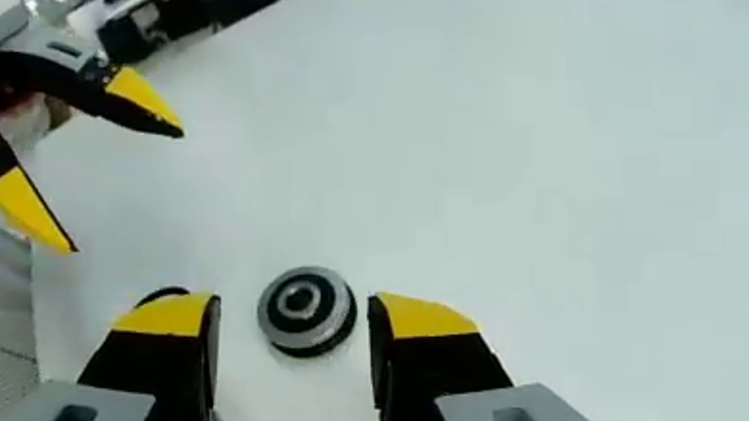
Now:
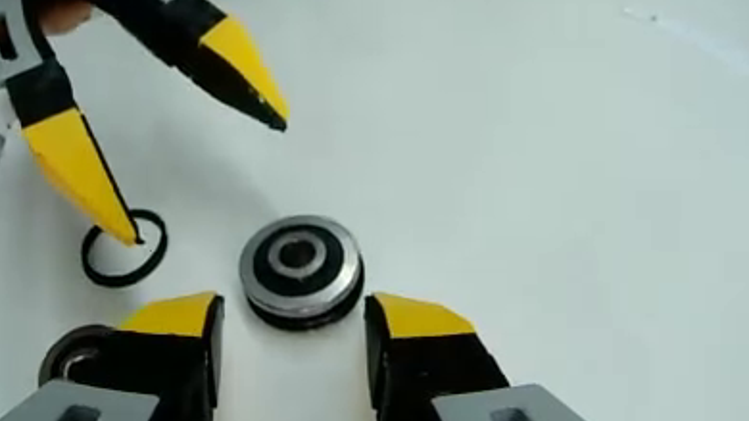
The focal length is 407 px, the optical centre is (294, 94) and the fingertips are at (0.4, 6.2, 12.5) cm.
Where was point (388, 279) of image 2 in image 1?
[385, 284]
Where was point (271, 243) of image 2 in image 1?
[279, 294]
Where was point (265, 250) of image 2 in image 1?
[275, 300]
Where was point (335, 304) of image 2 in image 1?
[337, 330]
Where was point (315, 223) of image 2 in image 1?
[311, 272]
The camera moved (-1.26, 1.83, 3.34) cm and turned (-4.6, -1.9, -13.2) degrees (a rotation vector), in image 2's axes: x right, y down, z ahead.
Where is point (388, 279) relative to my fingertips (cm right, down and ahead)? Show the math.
In image 1: (385, 284)
Lens distortion: too large to triangulate
Depth ≈ 13.8 cm
Right of the camera ≈ 3.5 cm
Down from the camera ≈ 6.9 cm
From the fingertips = (right, down, depth) - fingertips = (3.5, 6.9, 13.8) - (0.4, 6.2, 12.5) = (3.1, 0.7, 1.3) cm
If I closed now, would that point be between the fingertips? maybe
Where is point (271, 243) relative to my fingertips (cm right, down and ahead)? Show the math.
In image 1: (279, 294)
Lens distortion: too large to triangulate
Depth ≈ 13.9 cm
Right of the camera ≈ -0.8 cm
Down from the camera ≈ 5.3 cm
From the fingertips = (right, down, depth) - fingertips = (-0.8, 5.3, 13.9) - (0.4, 6.2, 12.5) = (-1.2, -0.9, 1.4) cm
If I closed now, would that point be between the fingertips? maybe
